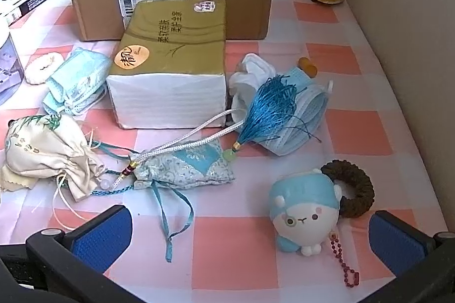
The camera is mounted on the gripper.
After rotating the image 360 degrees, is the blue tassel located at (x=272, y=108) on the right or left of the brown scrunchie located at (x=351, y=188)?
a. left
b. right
a.
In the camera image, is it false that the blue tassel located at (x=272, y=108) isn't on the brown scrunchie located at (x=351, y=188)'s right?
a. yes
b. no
b.
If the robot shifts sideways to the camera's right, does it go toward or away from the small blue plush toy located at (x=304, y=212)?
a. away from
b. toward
b.
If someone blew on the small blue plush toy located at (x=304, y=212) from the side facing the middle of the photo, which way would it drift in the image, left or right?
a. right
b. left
a.
